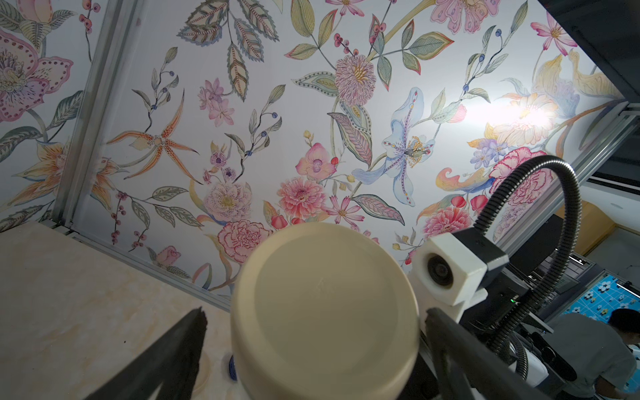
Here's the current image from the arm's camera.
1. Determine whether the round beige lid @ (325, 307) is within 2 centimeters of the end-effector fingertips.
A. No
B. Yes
B
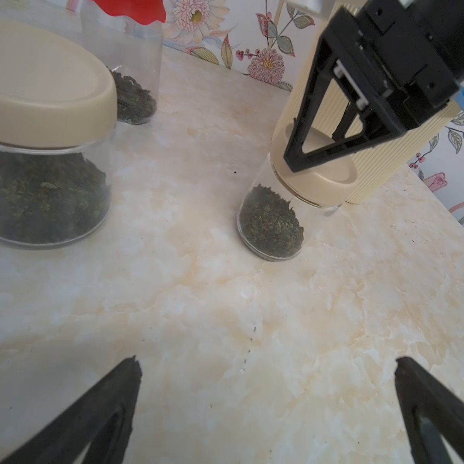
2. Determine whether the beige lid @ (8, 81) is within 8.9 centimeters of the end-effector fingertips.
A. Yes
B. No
B
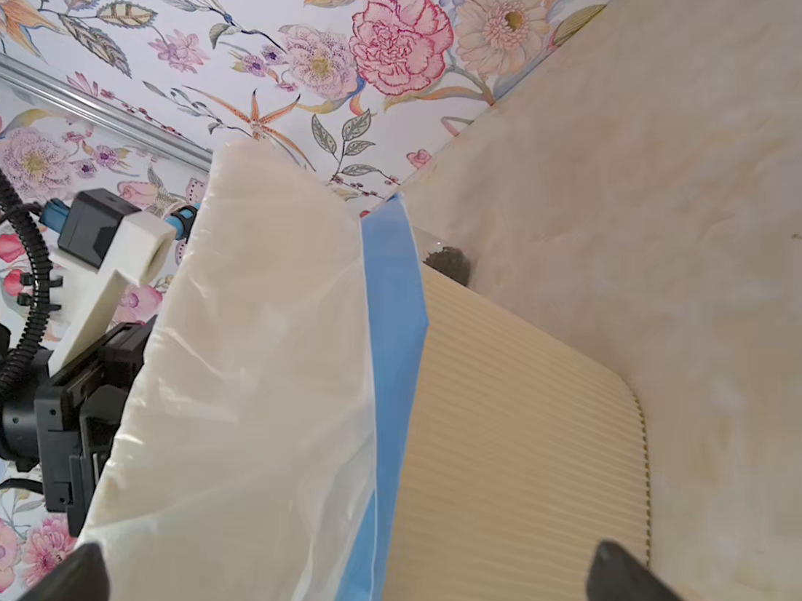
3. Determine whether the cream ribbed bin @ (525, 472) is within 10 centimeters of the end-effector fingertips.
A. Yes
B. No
B
